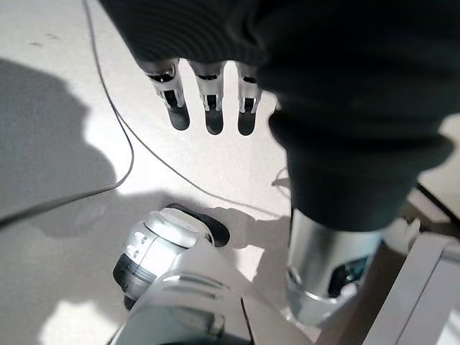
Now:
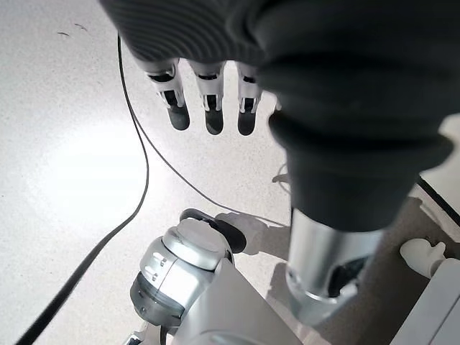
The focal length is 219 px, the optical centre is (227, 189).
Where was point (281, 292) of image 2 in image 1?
[268, 279]
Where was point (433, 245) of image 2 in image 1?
[409, 222]
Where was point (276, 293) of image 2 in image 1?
[264, 282]
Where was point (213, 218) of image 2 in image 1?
[197, 213]
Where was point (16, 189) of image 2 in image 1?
out of view
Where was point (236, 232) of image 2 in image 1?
[220, 226]
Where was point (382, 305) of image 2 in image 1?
[366, 285]
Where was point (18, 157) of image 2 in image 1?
out of view
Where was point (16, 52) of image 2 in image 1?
out of view
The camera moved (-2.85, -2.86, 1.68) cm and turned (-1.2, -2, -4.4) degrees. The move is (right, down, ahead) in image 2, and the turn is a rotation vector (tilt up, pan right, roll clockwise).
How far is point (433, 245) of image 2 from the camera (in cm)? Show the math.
Same point in image 1: (409, 222)
Lens distortion: small
Corrected for the turn = (409, 222) rotated by (1.2, 2, 4.4) degrees = (419, 233)
Parallax in x = 419 - 433 = -14 px
Pixels from centre = 419 - 227 = 192 px
Depth = (focal length × move right - pixels from centre × move ahead) / parallax = (219 × (-2.85) - 192 × 1.68) / (-14) = (-624.15 - 322.56) / (-14) = -946.71 / (-14) = 67.6 cm
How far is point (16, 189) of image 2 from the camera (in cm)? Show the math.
Same point in image 1: out of view, so can't triangulate
Depth by eye ≈ 54.6 cm
